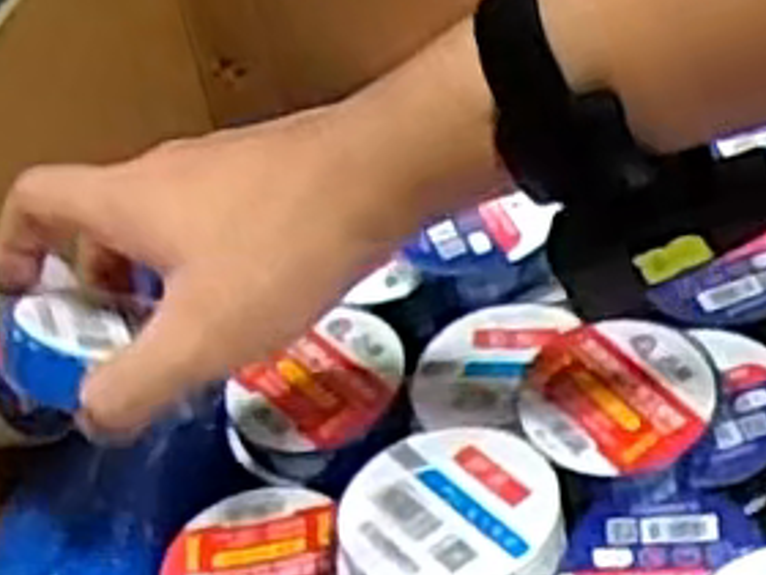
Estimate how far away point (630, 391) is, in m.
0.517
